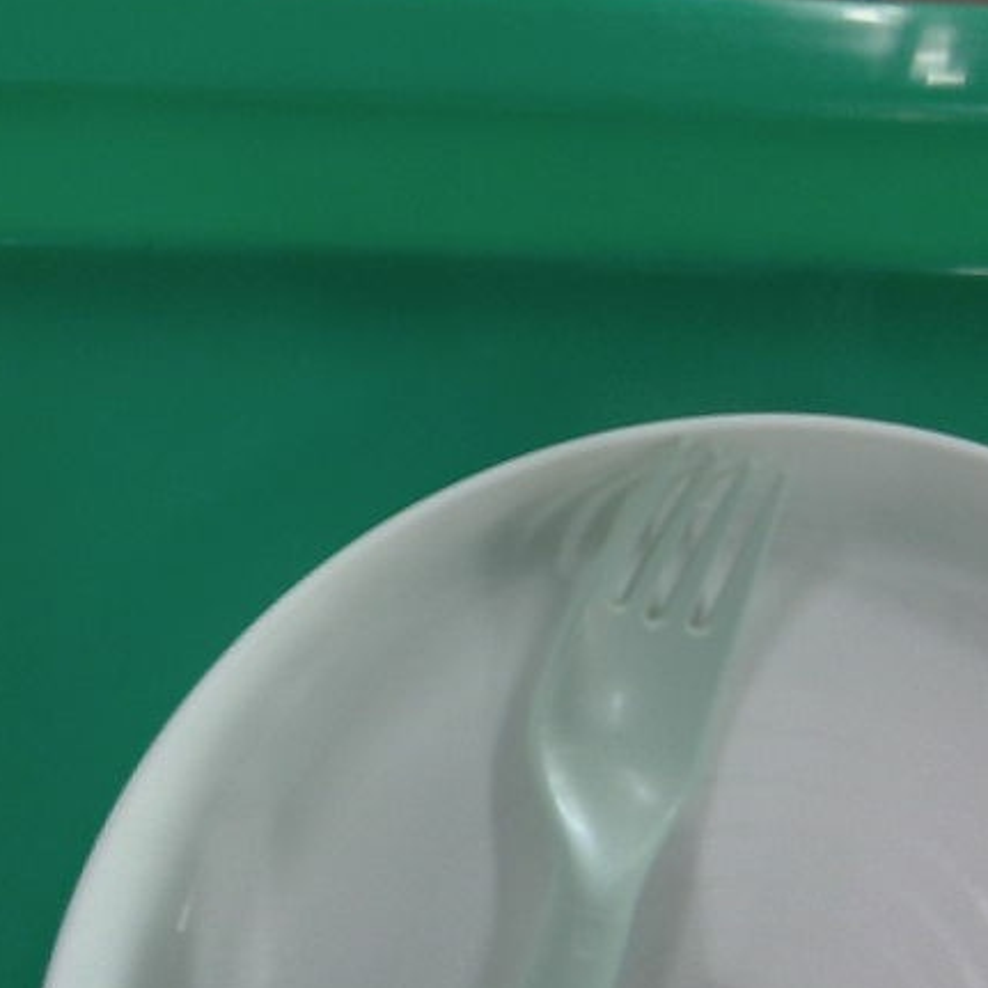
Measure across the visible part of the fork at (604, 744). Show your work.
Real span ≈ 2.5 cm
Opposite edges: (528, 722), (697, 771)
Span in the image = sqrt((697 - 528)^2 + (771 - 722)^2) = 176 px
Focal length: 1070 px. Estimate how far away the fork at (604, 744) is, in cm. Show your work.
Depth = focal length * real span / span in the image = 1070 * 2.5 / 176 = 15.2 cm
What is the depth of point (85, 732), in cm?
14.9
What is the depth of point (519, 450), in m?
0.15
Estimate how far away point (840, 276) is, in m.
0.16
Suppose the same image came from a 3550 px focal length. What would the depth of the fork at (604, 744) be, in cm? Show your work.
Depth = focal length * real span / span in the image = 3550 * 2.5 / 176 = 50.4 cm
